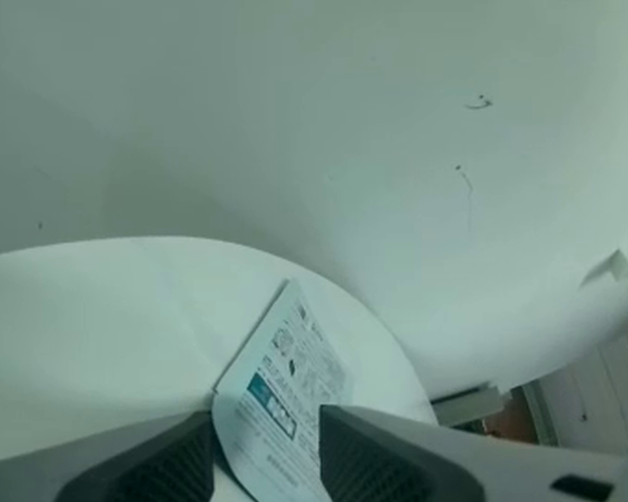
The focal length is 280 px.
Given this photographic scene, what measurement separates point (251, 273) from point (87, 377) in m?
0.123

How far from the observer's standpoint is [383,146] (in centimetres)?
23.9

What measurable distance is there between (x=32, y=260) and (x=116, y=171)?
0.173m

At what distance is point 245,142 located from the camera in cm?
21.2

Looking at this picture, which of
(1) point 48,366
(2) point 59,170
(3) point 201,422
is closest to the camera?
(1) point 48,366

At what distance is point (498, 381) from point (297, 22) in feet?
5.942

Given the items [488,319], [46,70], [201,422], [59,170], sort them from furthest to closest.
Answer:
[488,319] → [59,170] → [46,70] → [201,422]

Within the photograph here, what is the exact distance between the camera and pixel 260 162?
0.749ft

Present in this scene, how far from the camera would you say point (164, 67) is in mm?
154

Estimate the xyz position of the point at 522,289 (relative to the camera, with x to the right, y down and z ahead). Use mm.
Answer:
(416, 68, 501)

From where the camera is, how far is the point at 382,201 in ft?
0.937

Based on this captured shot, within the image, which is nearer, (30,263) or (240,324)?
(30,263)

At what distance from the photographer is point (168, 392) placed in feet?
0.291

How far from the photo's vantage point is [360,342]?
1.091 feet

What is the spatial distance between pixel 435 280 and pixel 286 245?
0.251 m

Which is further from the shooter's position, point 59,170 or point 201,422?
point 59,170

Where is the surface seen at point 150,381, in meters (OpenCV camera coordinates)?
(-0.059, 0.048, 0.084)

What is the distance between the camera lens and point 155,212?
0.239 m

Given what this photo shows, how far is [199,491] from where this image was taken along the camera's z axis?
7.1cm

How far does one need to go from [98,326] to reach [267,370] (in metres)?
0.100

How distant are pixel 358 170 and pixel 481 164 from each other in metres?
0.133

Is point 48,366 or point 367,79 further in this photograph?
point 367,79

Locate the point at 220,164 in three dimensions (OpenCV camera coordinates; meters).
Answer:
(-0.077, -0.074, 0.220)
